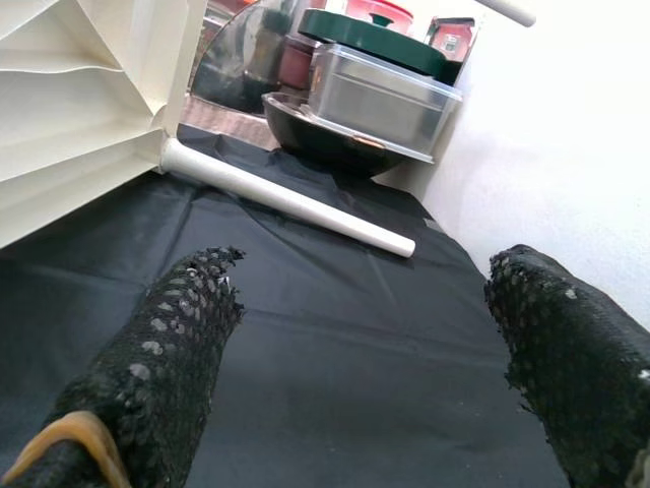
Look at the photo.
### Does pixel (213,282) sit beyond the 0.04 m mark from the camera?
yes

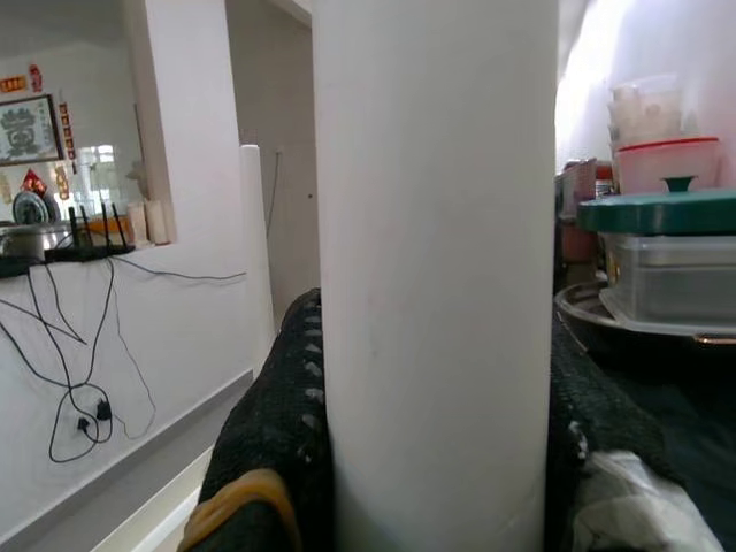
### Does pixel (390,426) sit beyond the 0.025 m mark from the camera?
yes

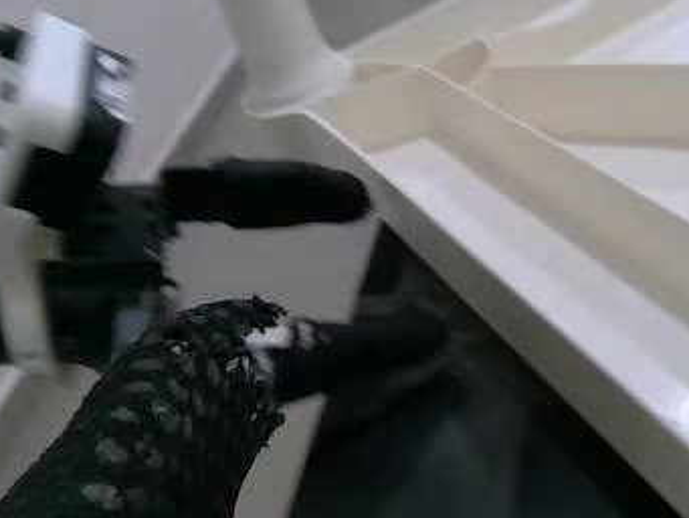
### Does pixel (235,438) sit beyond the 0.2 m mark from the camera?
no

